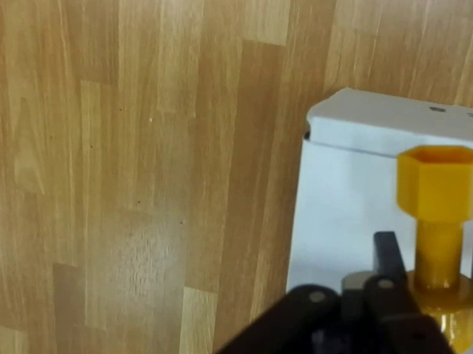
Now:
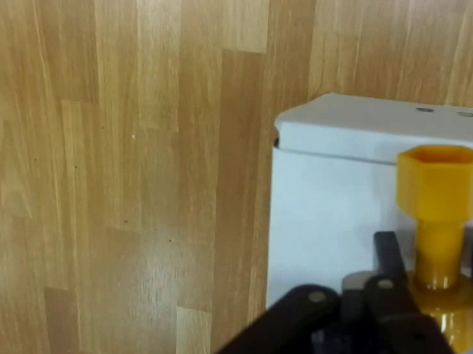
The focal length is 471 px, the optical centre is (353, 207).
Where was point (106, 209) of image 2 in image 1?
[119, 189]
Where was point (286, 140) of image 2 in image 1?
[315, 133]
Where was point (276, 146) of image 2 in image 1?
[307, 138]
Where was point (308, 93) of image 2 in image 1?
[323, 86]
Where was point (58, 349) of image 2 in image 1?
[63, 323]
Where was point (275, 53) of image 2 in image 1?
[294, 46]
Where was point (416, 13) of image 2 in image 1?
[431, 16]
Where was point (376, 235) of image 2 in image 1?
on the gripper
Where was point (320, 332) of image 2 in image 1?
on the gripper
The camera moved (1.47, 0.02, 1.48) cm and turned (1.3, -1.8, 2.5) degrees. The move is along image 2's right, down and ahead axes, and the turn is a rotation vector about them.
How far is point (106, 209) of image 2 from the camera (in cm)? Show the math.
Same point in image 1: (119, 189)
Lens distortion: small
Without the rotation = (119, 189) rotated by (-1.3, 1.8, -2.5) degrees = (137, 210)
Disparity in x = 137 − 106 = 31 px
Pixels from centre = 137 − 353 = -216 px
Depth = (focal length × move right − pixels from centre × move ahead) ÷ disparity = (471 × 1.47 − (-216) × 1.48) ÷ 31 = (692.37 − (-319.68)) ÷ 31 = 1012.05 ÷ 31 = 32.6 cm
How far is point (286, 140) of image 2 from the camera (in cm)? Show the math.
Same point in image 1: (315, 133)
Lens distortion: small
Without the rotation = (315, 133) rotated by (-1.3, 1.8, -2.5) degrees = (327, 145)
Disparity in x = 327 − 286 = 41 px
Pixels from centre = 327 − 353 = -26 px
Depth = (focal length × move right − pixels from centre × move ahead) ÷ disparity = (471 × 1.47 − (-26) × 1.48) ÷ 41 = (692.37 − (-38.48)) ÷ 41 = 730.85 ÷ 41 = 17.8 cm
